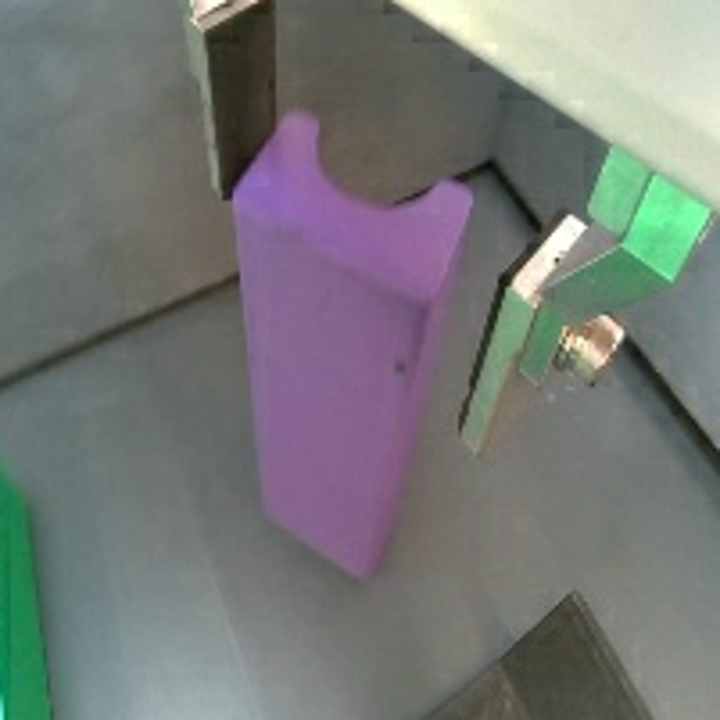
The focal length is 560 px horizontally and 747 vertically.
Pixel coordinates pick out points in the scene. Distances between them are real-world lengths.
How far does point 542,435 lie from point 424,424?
63 millimetres

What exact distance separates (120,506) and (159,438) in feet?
0.108

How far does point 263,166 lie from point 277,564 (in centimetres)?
15.2

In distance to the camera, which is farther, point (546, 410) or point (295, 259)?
point (546, 410)

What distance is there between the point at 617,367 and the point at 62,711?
1.024 ft

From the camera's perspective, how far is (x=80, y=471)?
27.2cm

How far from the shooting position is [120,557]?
0.254 meters

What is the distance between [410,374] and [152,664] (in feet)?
0.524

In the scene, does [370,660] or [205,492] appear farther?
[205,492]

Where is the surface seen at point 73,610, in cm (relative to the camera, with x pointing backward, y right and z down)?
(-24.1, -13.0, 8.5)

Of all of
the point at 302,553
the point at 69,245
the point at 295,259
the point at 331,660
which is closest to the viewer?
the point at 295,259

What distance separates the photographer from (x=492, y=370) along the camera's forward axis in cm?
12.1

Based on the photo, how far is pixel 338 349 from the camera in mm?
169

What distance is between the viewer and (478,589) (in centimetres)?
26.4

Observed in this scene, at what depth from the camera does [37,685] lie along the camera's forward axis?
8.32 inches

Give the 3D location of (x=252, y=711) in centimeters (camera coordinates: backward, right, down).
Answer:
(-23.0, -4.5, 11.2)

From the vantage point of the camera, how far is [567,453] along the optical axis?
302 millimetres

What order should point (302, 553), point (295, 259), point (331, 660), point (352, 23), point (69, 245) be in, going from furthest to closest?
1. point (352, 23)
2. point (69, 245)
3. point (302, 553)
4. point (331, 660)
5. point (295, 259)

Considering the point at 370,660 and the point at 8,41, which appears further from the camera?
the point at 8,41

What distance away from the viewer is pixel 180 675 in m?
0.233

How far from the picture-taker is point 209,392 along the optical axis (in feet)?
0.983

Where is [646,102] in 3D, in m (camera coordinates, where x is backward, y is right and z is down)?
(-0.066, 0.032, -0.022)

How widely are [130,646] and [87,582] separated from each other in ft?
0.106
